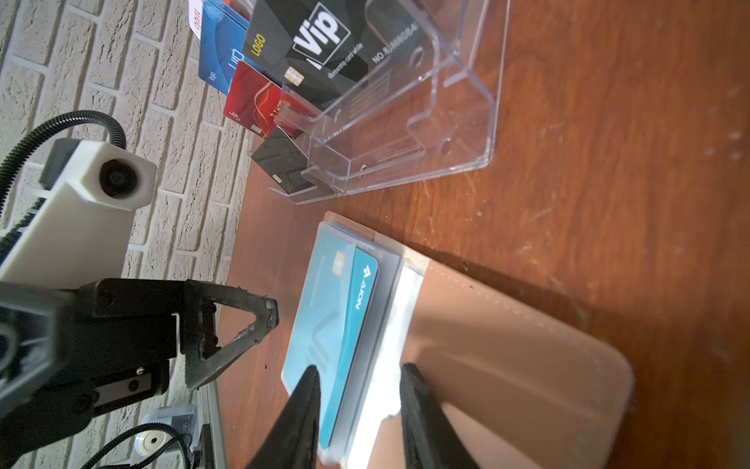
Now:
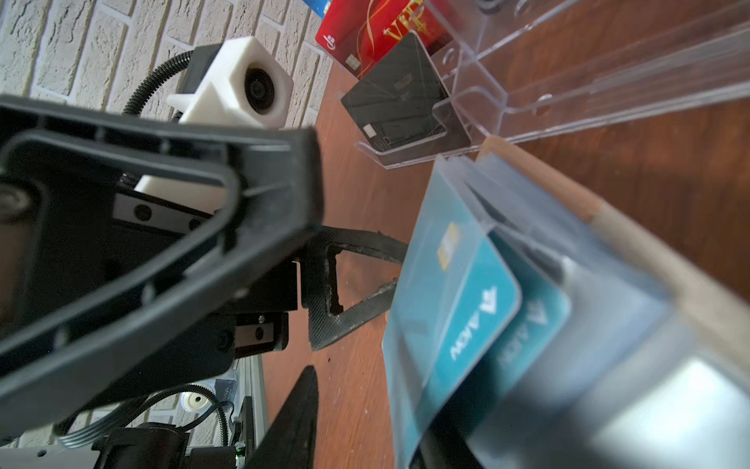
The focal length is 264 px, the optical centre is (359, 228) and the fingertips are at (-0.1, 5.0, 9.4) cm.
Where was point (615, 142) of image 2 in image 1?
[386, 199]
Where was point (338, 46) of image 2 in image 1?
[242, 119]
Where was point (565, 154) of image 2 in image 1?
[371, 203]
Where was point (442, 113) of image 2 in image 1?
[309, 176]
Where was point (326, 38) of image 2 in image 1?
[231, 113]
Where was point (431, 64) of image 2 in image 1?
[295, 145]
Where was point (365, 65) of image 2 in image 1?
[265, 132]
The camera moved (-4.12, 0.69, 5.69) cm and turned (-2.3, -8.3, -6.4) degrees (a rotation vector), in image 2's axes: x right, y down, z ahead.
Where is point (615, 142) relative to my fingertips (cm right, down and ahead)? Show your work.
Same point in image 1: (386, 199)
Lens distortion: small
Corrected for the turn = (386, 199) rotated by (2.3, 8.3, 6.4) degrees = (429, 193)
Disparity in x = 429 - 615 = -186 px
Pixels from centre = 429 - 359 = 70 px
Depth = (focal length * move right - pixels from centre * move ahead) / disparity = (264 * (-4.12) - 70 * 5.69) / (-186) = (-1087.68 - 398.3) / (-186) = -1485.98 / (-186) = 8.0 cm
Right of the camera = (x - centre x) * depth / focal length = (615 - 359) * 8.0 / 264 = 7.8 cm
Down from the camera = (y - centre y) * depth / focal length = (142 - 228) * 8.0 / 264 = -2.6 cm
From the fingertips = (right, down, depth) - fingertips = (7.8, -2.6, 8.0) - (-0.1, 5.0, 9.4) = (7.9, -7.6, -1.4) cm
Would closing now pinch that exact spot? no
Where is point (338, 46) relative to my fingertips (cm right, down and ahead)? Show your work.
Same point in image 1: (242, 119)
Lens distortion: small
Corrected for the turn = (242, 119) rotated by (2.3, 8.3, 6.4) degrees = (296, 102)
Disparity in y = 102 - 46 = 56 px
Pixels from centre = 102 - 228 = -126 px
Depth = (focal length * move down - pixels from centre * move ahead) / disparity = (264 * 0.69 - (-126) * 5.69) / 56 = (182.16 - (-716.94)) / 56 = 899.1 / 56 = 16.1 cm
Right of the camera ~ -1.3 cm
Down from the camera ~ -10.4 cm
From the fingertips = (right, down, depth) - fingertips = (-1.3, -10.4, 16.1) - (-0.1, 5.0, 9.4) = (-1.2, -15.4, 6.7) cm
Would closing now pinch that exact spot? no
